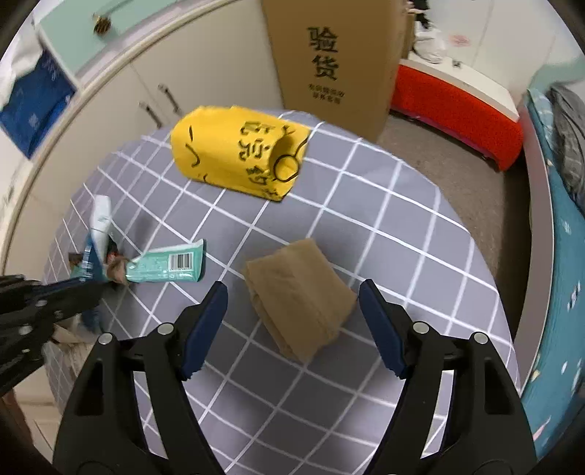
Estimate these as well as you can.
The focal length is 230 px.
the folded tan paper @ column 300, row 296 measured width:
0.050 m
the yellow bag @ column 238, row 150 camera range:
0.125 m
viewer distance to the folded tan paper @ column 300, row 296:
0.117 m
